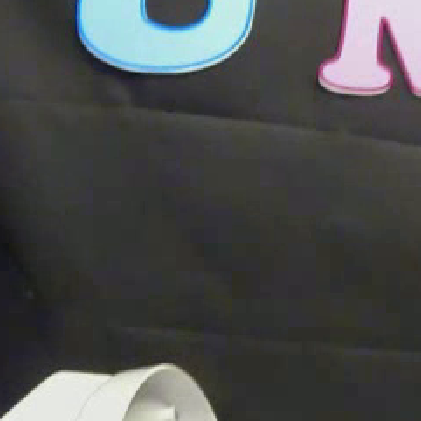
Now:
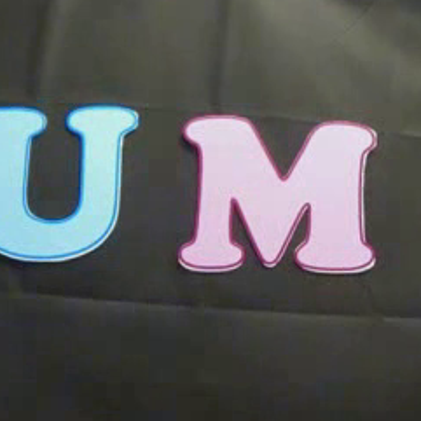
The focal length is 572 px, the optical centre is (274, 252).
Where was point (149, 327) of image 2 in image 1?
[278, 154]
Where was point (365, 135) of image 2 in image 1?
out of view
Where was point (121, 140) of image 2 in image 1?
out of view
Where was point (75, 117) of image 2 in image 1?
out of view
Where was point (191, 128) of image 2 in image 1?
out of view
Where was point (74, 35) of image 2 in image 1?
out of view
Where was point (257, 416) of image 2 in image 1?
[389, 268]
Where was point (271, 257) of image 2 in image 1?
out of view
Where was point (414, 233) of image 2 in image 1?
out of view
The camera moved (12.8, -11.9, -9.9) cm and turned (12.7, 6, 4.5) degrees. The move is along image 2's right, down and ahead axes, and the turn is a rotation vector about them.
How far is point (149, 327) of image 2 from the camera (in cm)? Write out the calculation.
In image 1: (278, 154)
Lens distortion: too large to triangulate
Depth ≈ 96.6 cm
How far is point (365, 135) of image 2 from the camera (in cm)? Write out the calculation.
In image 1: out of view, so can't triangulate
Depth ≈ 105.1 cm
